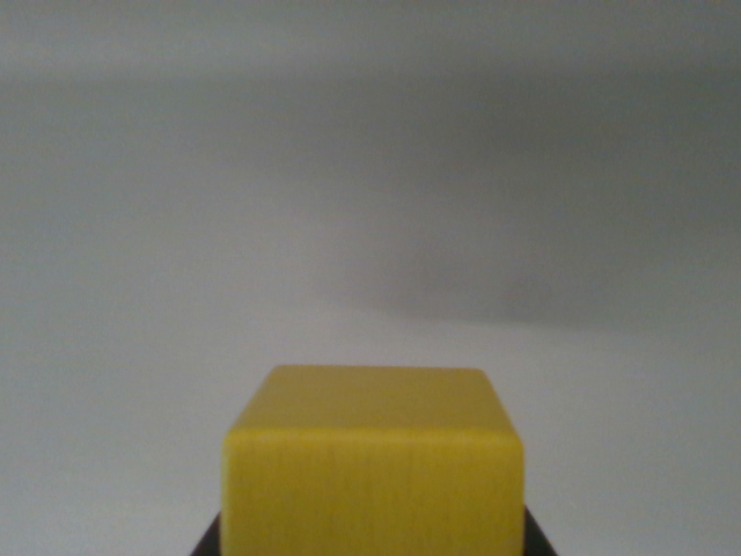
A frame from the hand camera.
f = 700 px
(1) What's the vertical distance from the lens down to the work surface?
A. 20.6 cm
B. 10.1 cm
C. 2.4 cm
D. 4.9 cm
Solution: A. 20.6 cm
